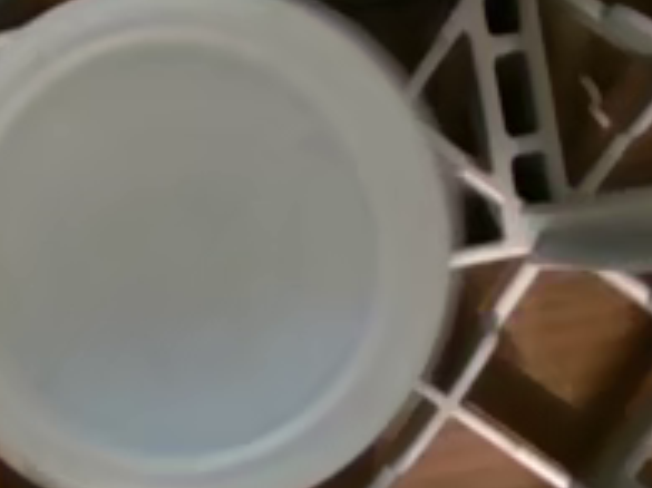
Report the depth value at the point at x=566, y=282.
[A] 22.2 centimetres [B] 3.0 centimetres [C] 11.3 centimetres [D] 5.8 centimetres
A
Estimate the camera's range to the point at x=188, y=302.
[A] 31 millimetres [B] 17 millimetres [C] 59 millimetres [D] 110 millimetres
D
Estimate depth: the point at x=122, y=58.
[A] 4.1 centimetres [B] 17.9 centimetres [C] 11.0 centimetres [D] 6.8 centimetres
C
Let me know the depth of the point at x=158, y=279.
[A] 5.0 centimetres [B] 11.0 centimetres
B
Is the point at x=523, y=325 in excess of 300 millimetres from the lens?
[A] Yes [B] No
B
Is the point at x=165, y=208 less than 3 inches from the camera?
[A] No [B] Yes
A
